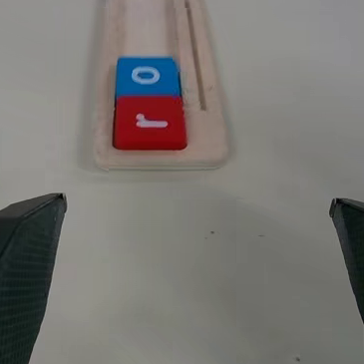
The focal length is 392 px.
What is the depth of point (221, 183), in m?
0.18
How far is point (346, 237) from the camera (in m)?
0.10
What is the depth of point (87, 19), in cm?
26.3
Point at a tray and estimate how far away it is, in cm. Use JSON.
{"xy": [152, 13], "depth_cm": 26.4}
